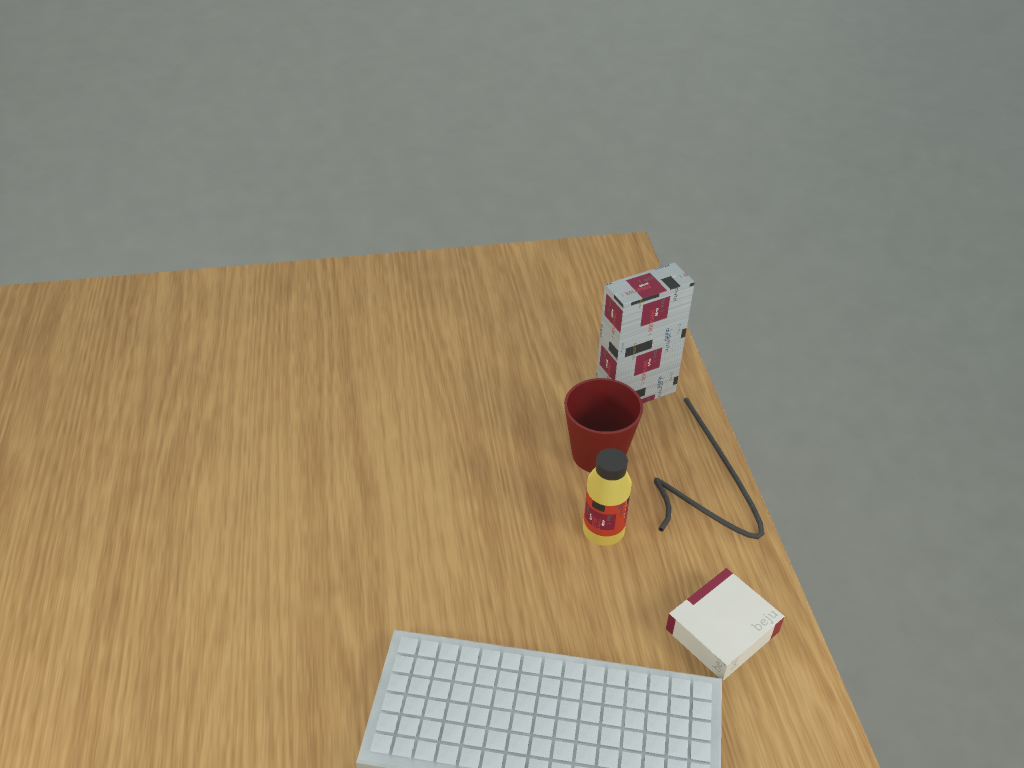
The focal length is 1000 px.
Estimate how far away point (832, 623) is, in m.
1.785
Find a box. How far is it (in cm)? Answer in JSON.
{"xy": [645, 330], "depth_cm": 108.3}
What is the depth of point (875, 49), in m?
3.438
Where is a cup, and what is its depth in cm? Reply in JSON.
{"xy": [603, 415], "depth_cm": 110.9}
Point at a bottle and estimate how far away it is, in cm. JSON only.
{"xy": [607, 498], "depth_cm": 96.8}
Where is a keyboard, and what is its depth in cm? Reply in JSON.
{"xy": [534, 710], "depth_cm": 87.2}
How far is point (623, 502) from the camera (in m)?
0.978
